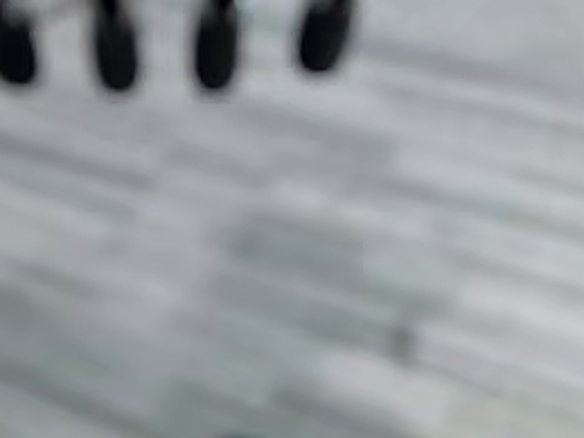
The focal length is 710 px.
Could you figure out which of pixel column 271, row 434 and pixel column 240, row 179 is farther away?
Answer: Pixel column 240, row 179.
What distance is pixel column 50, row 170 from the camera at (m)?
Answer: Roughly 0.737m.
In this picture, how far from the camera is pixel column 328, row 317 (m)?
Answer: Roughly 0.669m.
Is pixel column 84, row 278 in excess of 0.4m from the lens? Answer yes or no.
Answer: Yes.
